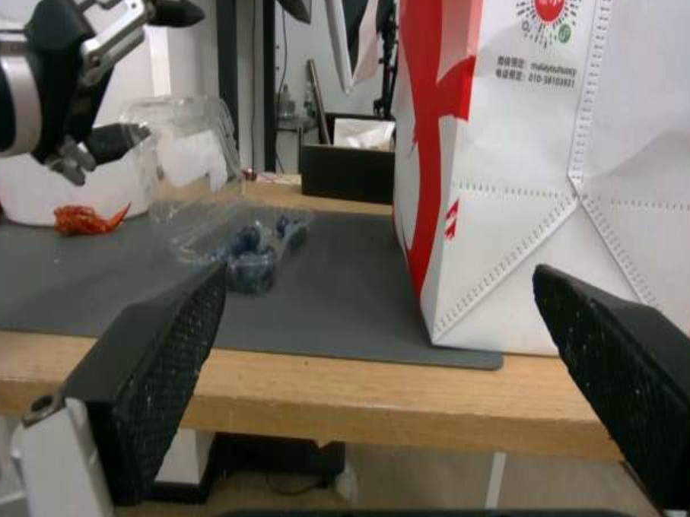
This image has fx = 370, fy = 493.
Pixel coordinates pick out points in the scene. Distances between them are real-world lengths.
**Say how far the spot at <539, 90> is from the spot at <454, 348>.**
151 millimetres

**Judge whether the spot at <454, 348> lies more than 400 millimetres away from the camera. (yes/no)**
No

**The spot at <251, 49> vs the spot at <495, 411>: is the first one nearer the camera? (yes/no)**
No

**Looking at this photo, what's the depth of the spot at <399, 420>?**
229 millimetres

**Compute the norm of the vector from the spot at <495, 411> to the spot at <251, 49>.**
1185 millimetres

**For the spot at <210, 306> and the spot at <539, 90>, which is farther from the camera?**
The spot at <539, 90>

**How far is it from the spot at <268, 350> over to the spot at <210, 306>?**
177 millimetres

